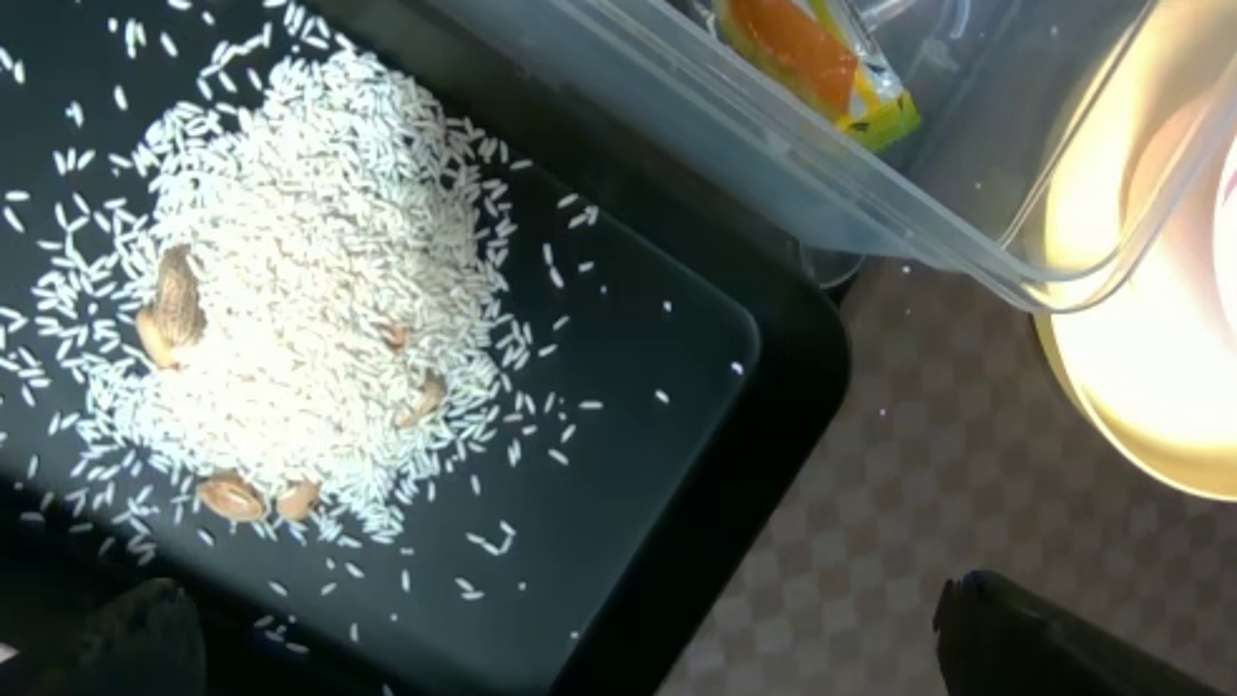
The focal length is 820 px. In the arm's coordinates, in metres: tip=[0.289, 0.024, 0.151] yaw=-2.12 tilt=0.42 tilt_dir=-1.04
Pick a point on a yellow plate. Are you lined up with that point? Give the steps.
Yellow plate: at (1170, 385)
Where the gripper would land: (454, 399)
Error right in the picture ≈ 0.257 m
Error up in the picture ≈ -0.001 m
Picture right, in the arm's axes = (cos(yaw), sin(yaw)) = (cos(-2.12), sin(-2.12)) = (-0.522, -0.853)
Picture up, in the arm's axes = (-sin(yaw), cos(yaw)) = (0.853, -0.522)
Move = error right * picture right + error up * picture up = 0.257 * (-0.522, -0.853) + (-0.001) * (0.853, -0.522) = (-0.135, -0.219) m
Target = tip + move = (0.289, 0.024) + (-0.135, -0.219) = (0.154, -0.195) m
Length of the move = sqrt((-0.135)^2 + (-0.219)^2) = 0.257 m
Lined up (within 0.02 m)? 0.257 >= 0.02, so no
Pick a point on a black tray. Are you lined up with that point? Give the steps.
Black tray: at (639, 521)
Where the gripper would land: (454, 399)
Error right in the picture ≈ 0.060 m
Error up in the picture ≈ -0.042 m
Picture right, in the arm's axes = (cos(yaw), sin(yaw)) = (cos(-2.12), sin(-2.12)) = (-0.522, -0.853)
Picture up, in the arm's axes = (-sin(yaw), cos(yaw)) = (0.853, -0.522)
Move = error right * picture right + error up * picture up = 0.060 * (-0.522, -0.853) + (-0.042) * (0.853, -0.522) = (-0.067, -0.029) m
Target = tip + move = (0.289, 0.024) + (-0.067, -0.029) = (0.222, -0.005) m
Length of the move = sqrt((-0.067)^2 + (-0.029)^2) = 0.073 m
Lined up (within 0.02 m)? 0.073 >= 0.02, so no
